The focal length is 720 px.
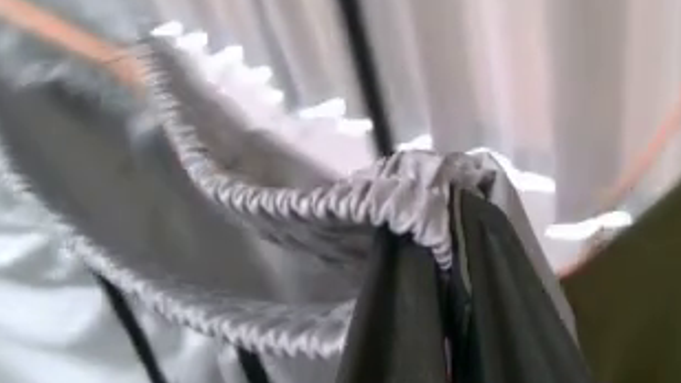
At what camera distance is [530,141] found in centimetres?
161.2

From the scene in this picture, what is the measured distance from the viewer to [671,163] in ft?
4.364

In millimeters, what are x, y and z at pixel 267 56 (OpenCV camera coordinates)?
(-218, -406, 2184)

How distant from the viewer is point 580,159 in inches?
57.85

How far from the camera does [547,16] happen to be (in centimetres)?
127.6

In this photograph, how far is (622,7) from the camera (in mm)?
1236

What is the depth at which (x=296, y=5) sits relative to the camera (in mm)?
1911

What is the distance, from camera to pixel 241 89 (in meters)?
2.249

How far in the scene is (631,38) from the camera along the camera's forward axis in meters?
1.251

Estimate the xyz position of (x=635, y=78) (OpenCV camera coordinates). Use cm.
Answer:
(54.3, -20.8, 129.1)

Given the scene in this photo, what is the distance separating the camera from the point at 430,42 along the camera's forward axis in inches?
64.93
